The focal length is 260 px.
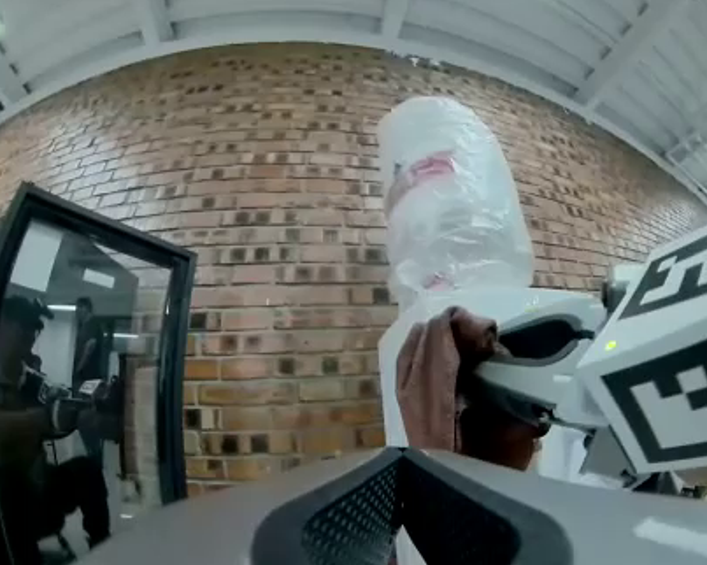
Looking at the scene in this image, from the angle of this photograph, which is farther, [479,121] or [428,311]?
[479,121]

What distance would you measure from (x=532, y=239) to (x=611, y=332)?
977mm

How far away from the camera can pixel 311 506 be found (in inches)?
2.25

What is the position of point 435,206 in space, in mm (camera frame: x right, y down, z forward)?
(118, -115, 375)

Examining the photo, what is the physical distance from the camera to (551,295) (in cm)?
27.3

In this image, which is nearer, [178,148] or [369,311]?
[369,311]

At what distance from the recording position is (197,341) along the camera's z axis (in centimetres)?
62.2

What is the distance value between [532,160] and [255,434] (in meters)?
1.495

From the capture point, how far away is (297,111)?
966 millimetres

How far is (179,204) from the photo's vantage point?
76.9cm

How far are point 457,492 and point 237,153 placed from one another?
103.7 centimetres

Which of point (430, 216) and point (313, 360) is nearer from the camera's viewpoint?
point (430, 216)

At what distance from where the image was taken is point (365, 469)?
0.257 ft

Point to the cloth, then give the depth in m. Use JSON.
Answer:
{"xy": [435, 369], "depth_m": 0.160}

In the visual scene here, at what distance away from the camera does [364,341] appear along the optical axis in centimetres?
65.5

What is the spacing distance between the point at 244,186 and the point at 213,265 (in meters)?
0.273

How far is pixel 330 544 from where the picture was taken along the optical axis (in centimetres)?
5.5

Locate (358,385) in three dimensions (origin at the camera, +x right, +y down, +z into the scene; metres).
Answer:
(0.009, 0.248, 0.612)
